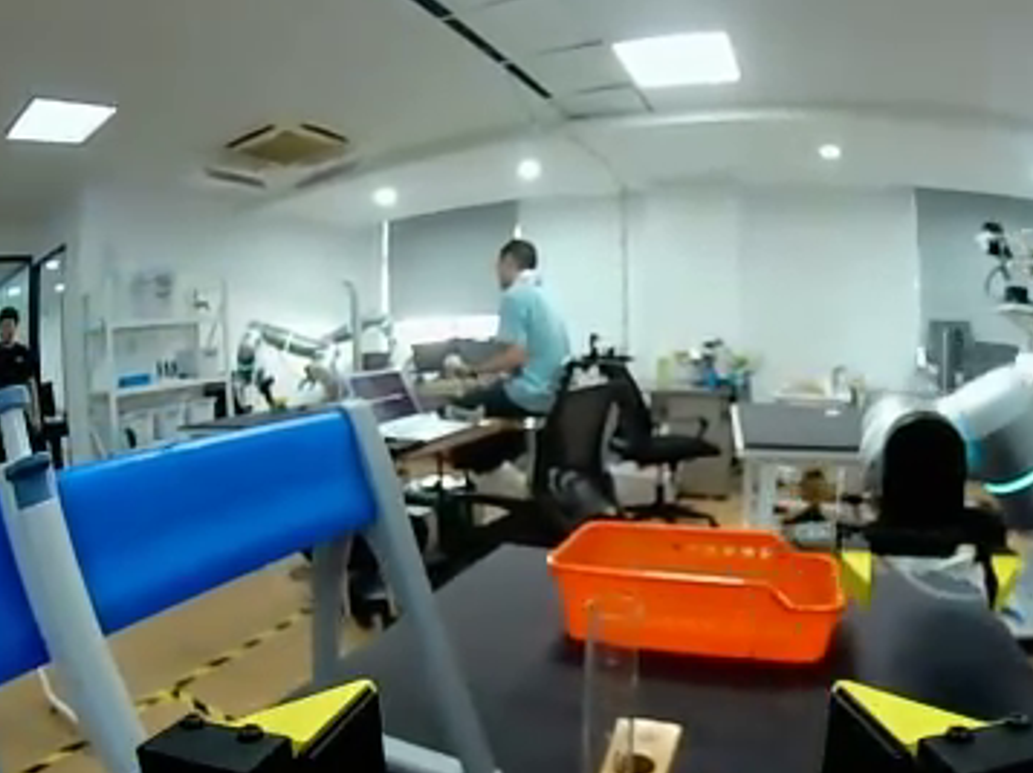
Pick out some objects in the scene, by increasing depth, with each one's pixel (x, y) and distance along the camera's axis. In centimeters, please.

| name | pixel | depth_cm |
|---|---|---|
| black office chair | [924, 510] | 42.3 |
| orange plastic basket | [745, 594] | 55.0 |
| black office chair | [571, 484] | 192.9 |
| white table | [768, 438] | 196.4 |
| laptop | [389, 392] | 234.9 |
| black office chair | [640, 441] | 311.8 |

